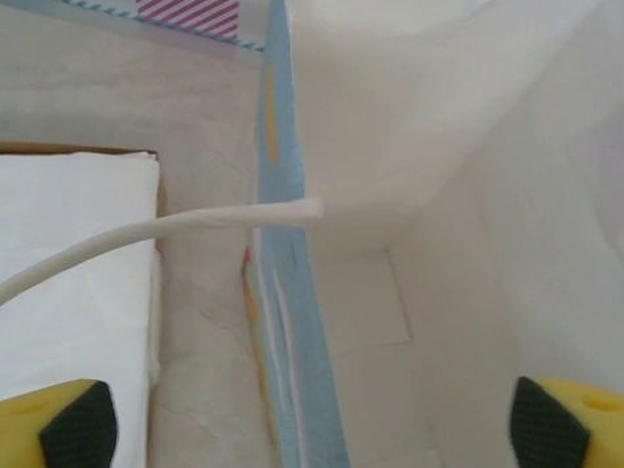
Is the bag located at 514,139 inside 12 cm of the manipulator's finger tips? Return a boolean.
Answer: False
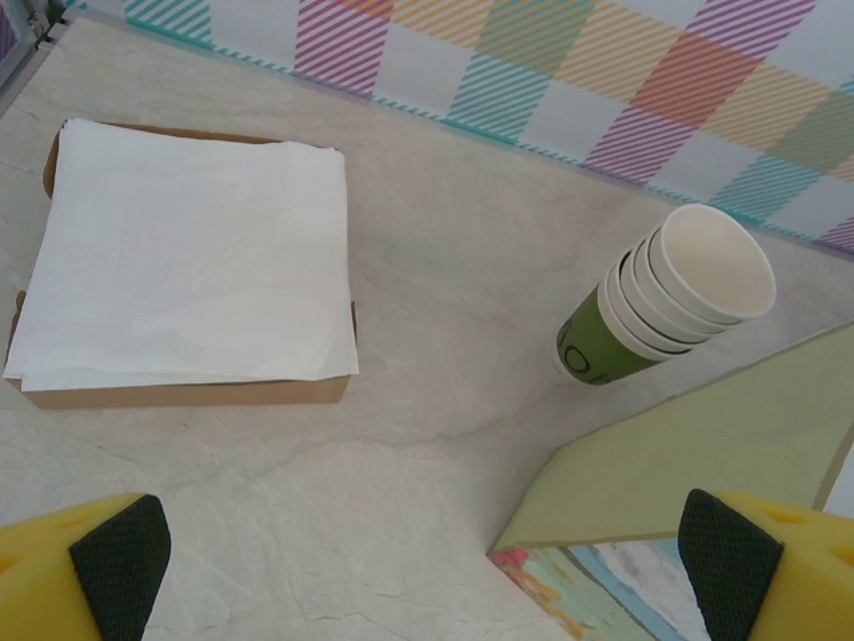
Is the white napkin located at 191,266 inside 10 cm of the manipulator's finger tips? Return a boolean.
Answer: False
